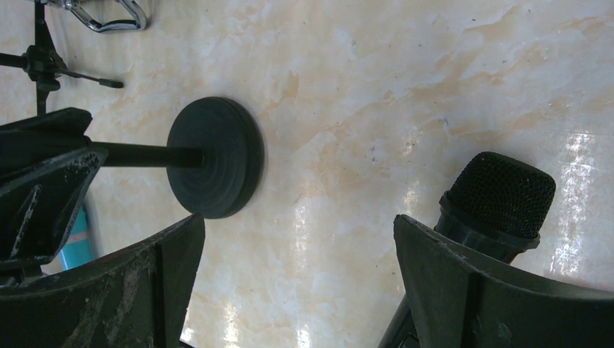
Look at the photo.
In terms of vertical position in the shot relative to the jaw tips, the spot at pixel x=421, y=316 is further down.
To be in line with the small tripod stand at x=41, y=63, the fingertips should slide 312 mm to the left.
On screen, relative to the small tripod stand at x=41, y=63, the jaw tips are lower.
